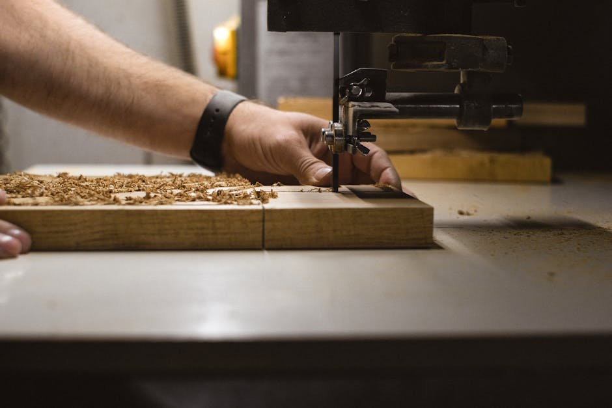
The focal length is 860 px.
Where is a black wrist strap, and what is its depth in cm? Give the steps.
Position in the image: (213, 130)
Opposite edges: (202, 166), (226, 90)
Apparent size = sqrt((226 - 202)^2 + (166 - 90)^2) = 80 px
True size: about 6.5 cm
Depth = focal length * true size / apparent size = 860 * 6.5 / 80 = 69.9 cm
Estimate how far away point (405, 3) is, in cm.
54.1
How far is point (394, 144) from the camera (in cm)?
91.2
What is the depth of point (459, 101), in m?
0.553
